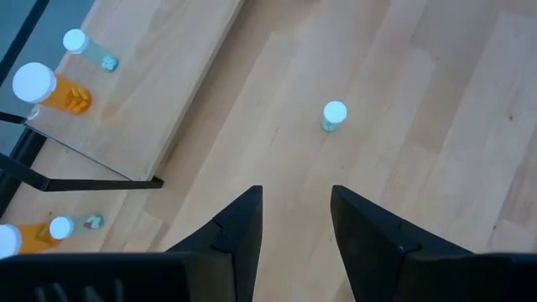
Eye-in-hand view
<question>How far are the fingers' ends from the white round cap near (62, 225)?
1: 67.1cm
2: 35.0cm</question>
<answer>2</answer>
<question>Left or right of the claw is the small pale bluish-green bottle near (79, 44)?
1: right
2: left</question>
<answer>2</answer>
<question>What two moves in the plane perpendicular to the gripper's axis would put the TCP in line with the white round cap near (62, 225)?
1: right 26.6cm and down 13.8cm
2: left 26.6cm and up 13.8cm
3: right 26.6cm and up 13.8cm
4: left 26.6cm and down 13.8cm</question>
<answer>4</answer>
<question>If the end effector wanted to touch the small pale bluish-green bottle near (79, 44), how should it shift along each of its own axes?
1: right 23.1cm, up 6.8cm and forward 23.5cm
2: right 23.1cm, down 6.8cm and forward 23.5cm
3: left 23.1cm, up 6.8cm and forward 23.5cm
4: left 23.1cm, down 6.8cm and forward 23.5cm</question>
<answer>3</answer>
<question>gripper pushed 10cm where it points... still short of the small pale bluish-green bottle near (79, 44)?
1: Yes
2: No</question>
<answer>1</answer>
